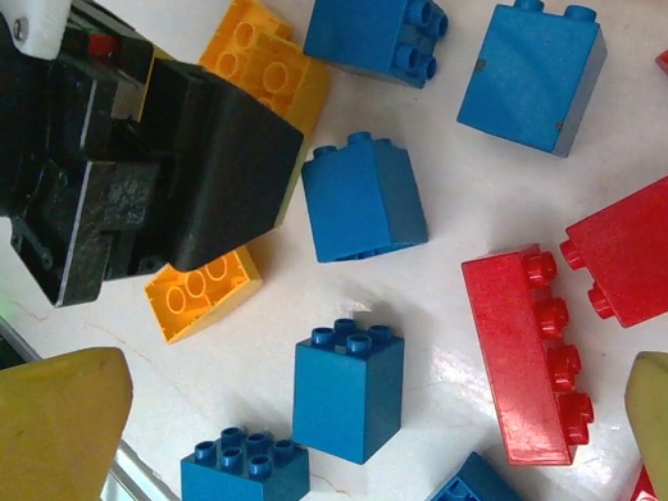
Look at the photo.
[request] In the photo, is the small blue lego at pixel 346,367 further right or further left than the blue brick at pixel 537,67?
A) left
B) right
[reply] A)
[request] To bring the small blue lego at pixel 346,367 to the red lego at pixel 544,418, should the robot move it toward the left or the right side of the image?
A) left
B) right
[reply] B)
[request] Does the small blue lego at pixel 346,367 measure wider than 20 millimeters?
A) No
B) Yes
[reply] B)
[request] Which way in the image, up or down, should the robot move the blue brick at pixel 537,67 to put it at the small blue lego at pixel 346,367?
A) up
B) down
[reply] B)
